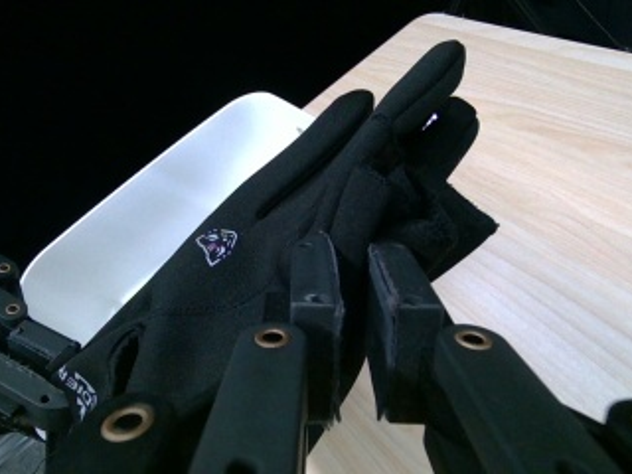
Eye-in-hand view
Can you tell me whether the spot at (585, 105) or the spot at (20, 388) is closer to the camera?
spot at (20, 388)
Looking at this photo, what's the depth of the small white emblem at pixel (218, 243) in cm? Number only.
14.8
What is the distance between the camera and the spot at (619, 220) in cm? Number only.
30.3
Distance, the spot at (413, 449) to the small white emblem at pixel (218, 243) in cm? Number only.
19.8
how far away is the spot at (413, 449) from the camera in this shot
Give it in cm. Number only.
26.5
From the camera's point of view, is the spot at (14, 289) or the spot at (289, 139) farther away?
spot at (289, 139)
